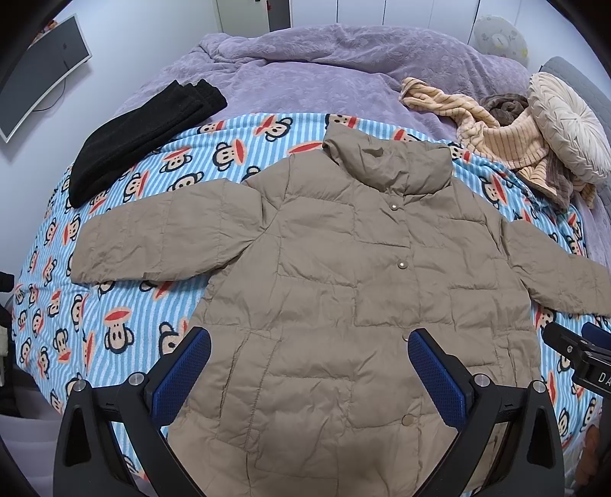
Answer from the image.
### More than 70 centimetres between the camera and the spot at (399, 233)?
nope

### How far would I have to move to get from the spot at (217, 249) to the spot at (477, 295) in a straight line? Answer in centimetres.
about 39 centimetres

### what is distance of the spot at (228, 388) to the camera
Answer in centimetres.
about 23 centimetres

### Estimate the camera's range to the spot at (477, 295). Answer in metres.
about 0.28 metres

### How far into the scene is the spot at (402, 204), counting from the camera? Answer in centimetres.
about 36 centimetres

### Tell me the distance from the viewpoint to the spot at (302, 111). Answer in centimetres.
about 48 centimetres

